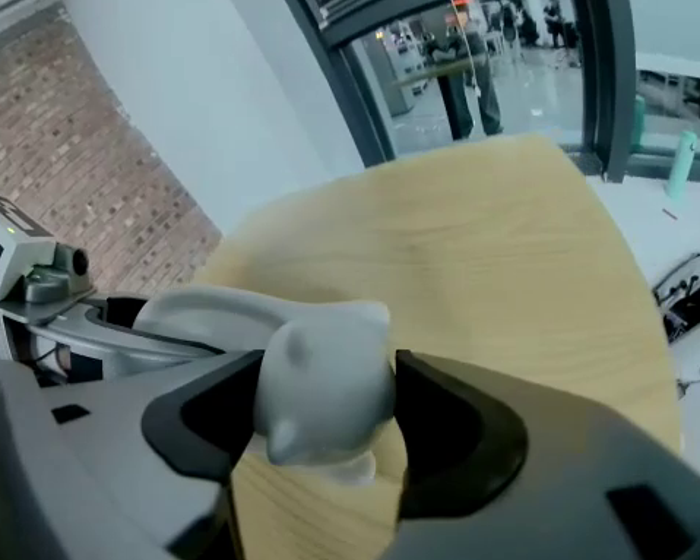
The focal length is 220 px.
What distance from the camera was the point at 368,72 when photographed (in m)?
0.726

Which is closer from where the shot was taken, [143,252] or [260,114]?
[260,114]

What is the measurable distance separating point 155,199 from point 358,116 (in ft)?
4.201

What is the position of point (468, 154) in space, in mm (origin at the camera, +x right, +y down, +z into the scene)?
(164, -163, 251)

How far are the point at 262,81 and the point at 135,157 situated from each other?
1109 mm

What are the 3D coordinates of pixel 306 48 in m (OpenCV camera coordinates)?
(-0.126, -0.731, 0.465)

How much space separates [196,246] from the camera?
4.213 ft

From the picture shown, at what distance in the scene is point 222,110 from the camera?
21.89 inches

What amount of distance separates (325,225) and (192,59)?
80.8cm

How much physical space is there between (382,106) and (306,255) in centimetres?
99.9

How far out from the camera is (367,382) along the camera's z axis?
0.274 feet

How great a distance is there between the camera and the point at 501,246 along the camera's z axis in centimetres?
16.2

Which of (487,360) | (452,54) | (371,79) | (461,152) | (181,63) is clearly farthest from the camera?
(452,54)

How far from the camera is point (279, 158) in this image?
66.3cm

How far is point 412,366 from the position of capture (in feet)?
0.260

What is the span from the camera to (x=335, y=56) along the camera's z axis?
52.6cm

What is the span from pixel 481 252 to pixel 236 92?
2.604 feet

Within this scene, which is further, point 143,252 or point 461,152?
point 143,252

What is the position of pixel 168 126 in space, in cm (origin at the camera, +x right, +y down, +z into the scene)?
(-88.0, -72.1, 70.1)

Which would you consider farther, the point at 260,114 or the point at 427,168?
the point at 260,114

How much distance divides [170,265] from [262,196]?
0.871 m

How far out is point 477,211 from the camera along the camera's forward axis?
0.193m

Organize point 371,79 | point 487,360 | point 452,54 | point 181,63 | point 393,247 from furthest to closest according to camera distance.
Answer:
point 452,54
point 371,79
point 181,63
point 393,247
point 487,360
